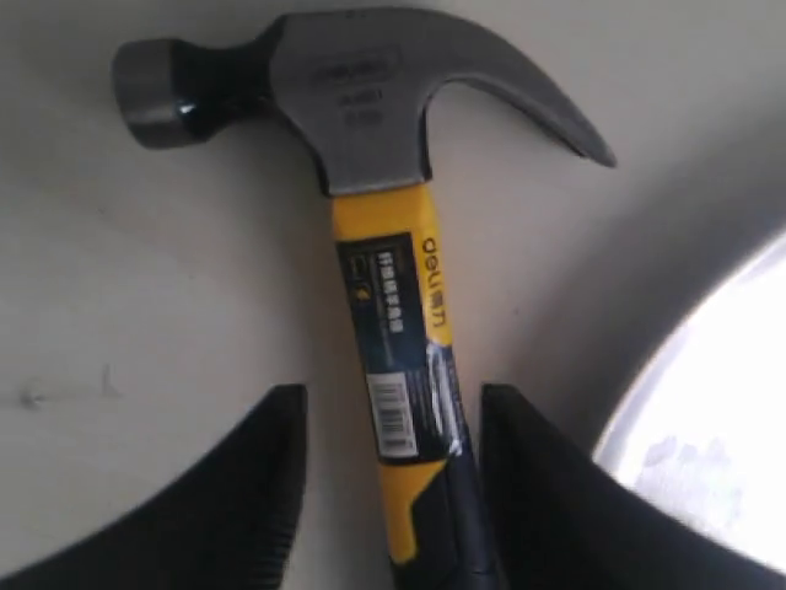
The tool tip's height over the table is 5cm.
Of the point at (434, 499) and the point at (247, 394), the point at (247, 394) is lower.
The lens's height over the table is 16cm.
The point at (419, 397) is 2cm above the table.
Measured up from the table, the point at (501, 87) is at 2cm.
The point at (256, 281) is 0cm above the table.
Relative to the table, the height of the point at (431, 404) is 2cm.
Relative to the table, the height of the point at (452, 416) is 2cm.
